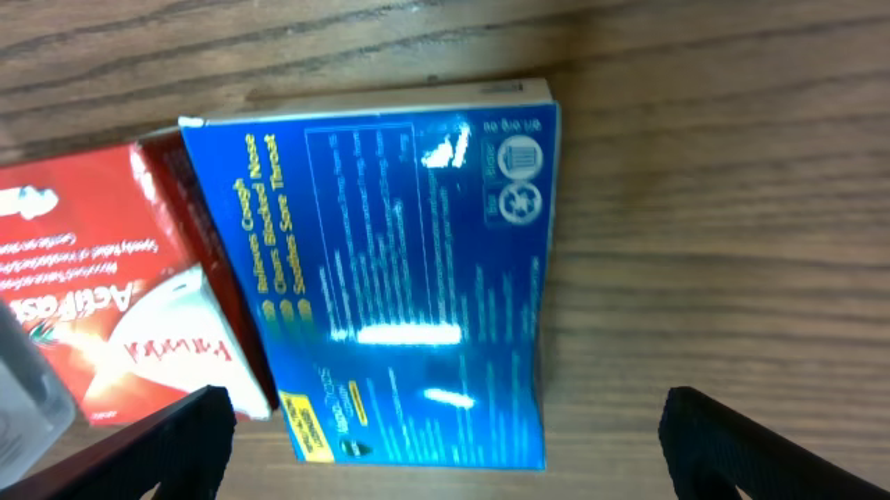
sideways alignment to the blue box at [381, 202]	left: 0.5 inches
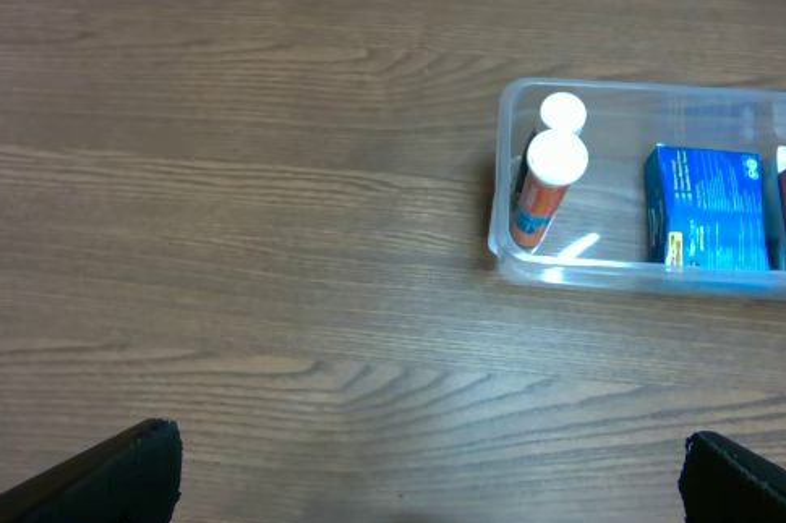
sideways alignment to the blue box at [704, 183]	right: 8.4 inches
